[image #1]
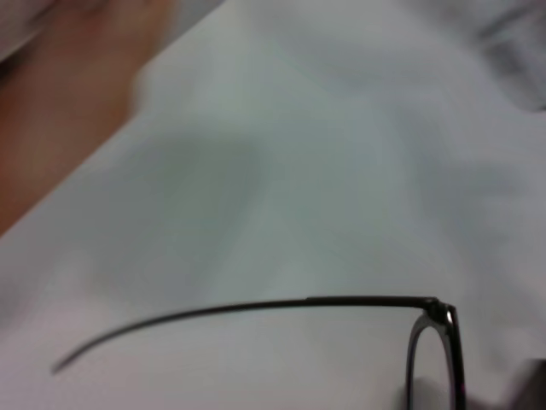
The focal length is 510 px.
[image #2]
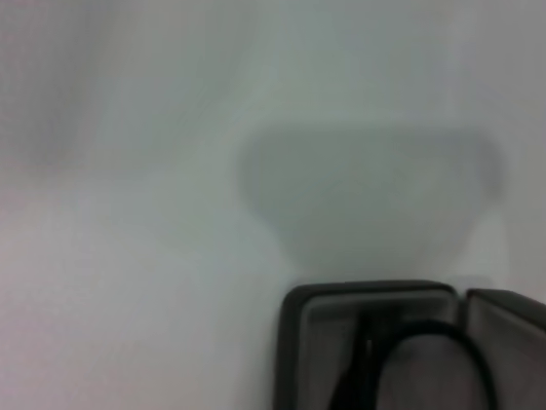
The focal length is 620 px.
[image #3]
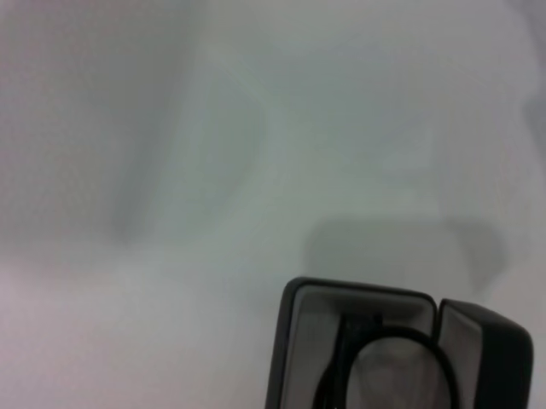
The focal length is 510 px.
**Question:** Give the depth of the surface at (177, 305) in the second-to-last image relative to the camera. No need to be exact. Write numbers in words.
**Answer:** Eight inches.

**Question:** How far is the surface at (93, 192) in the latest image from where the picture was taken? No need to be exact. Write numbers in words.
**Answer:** Eight inches.

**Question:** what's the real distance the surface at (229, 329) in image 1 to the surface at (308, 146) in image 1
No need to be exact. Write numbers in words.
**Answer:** Seven inches.

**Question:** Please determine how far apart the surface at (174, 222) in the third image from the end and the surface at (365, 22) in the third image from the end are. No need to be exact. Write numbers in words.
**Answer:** Sixteen inches.

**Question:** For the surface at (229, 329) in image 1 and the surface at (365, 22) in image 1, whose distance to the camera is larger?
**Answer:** The surface at (365, 22) in image 1.

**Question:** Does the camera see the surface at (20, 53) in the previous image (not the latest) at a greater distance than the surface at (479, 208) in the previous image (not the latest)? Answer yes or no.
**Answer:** No.

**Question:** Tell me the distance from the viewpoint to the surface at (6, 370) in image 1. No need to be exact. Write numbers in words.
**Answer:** Nine inches.

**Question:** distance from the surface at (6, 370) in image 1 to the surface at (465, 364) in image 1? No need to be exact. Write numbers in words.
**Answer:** Eleven inches.

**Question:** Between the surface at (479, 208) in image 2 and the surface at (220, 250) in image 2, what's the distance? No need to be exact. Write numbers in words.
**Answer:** Four inches.

